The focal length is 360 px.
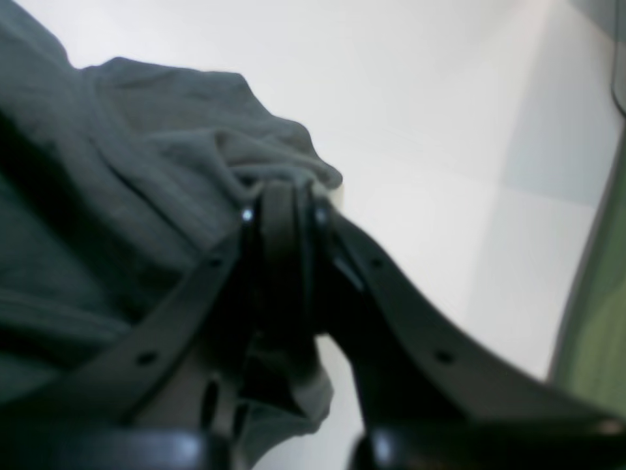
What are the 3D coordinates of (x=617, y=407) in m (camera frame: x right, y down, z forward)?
(0.241, 0.137, 0.289)

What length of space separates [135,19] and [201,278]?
259 millimetres

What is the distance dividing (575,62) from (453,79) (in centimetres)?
17.3

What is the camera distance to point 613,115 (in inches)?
15.35

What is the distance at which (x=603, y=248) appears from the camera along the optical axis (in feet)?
1.09

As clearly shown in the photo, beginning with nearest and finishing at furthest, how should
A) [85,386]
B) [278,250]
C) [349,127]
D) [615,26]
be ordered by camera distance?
[85,386]
[278,250]
[349,127]
[615,26]

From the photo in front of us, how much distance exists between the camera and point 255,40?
0.913 feet

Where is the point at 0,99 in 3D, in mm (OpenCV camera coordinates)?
(-152, -66, 166)

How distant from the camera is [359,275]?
83 millimetres

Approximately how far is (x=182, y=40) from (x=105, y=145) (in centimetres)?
13.0

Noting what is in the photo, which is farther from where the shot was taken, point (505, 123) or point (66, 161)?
point (505, 123)

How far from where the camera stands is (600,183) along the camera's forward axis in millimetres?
354

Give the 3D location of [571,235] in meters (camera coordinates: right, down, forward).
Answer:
(0.228, 0.001, 0.324)

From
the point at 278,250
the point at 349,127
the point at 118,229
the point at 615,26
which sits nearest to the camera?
the point at 278,250

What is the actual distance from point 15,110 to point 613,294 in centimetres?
44.8

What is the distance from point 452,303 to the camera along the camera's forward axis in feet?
0.88

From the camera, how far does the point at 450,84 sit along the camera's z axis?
0.33 m

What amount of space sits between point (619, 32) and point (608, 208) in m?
0.25

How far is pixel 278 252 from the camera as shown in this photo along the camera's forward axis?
0.303ft

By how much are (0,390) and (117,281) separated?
0.07 m

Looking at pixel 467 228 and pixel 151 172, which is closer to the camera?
pixel 151 172

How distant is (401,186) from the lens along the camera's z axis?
0.929 ft
